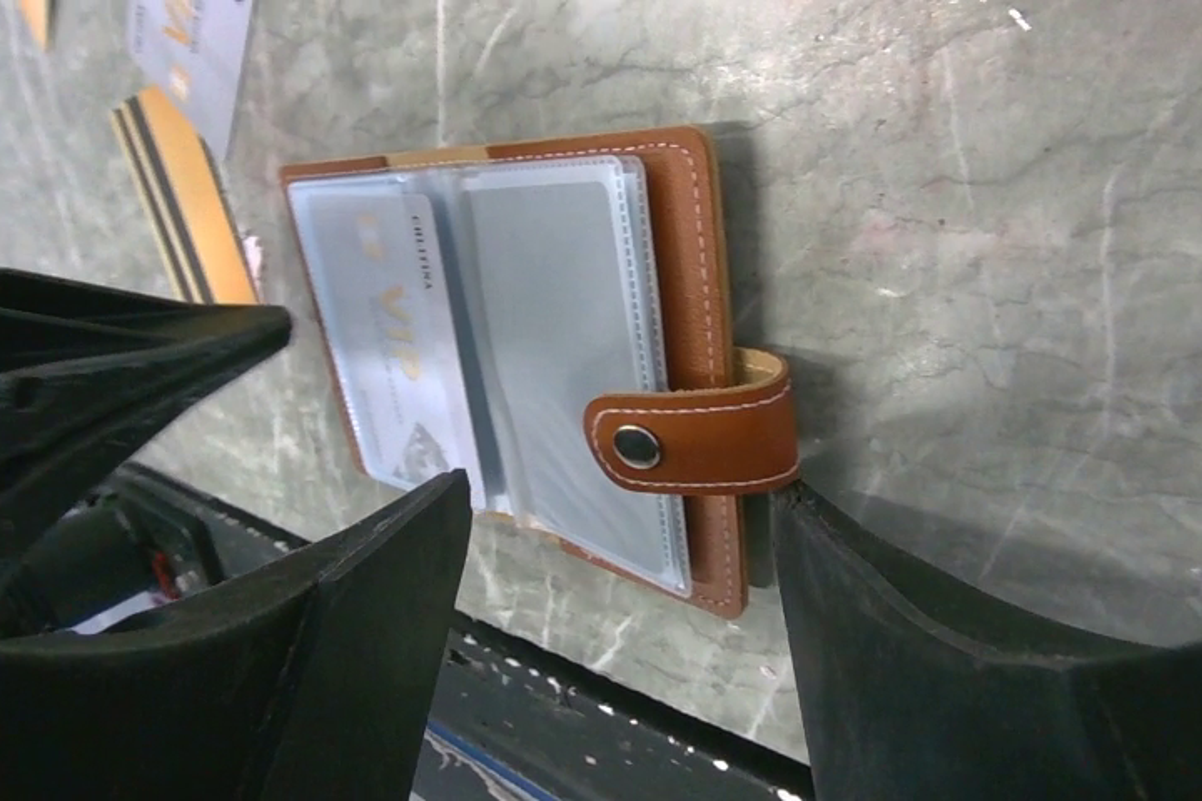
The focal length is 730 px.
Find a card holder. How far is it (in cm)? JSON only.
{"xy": [546, 246], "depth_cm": 14.8}
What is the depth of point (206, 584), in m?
0.408
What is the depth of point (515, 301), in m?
0.162
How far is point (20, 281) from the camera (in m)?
0.207
